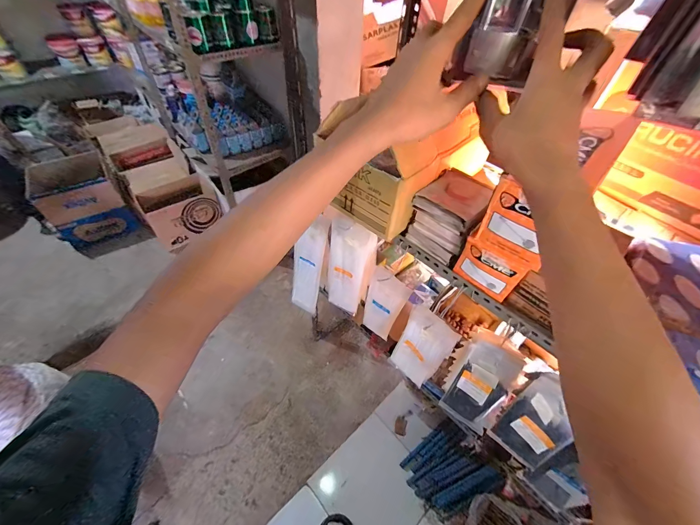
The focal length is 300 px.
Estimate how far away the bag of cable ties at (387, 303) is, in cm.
80.8
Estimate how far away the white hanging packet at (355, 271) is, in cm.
83.8
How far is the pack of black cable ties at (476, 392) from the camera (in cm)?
61.4
